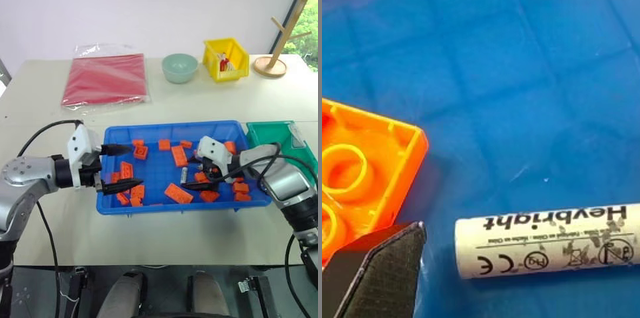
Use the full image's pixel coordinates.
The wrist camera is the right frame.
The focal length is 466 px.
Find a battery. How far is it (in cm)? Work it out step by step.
Location: (563, 239)
Edges: (560, 210), (565, 270)
Size in the image = √((565 − 560)² + (270 − 210)²) = 60 px
Actual size ≈ 1.4 cm
Distance = focal length × actual size ÷ size in the image = 466 × 1.4 ÷ 60 = 10.9 cm
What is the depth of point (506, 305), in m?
0.111
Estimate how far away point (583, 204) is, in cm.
11.9
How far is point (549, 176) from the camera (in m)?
0.123
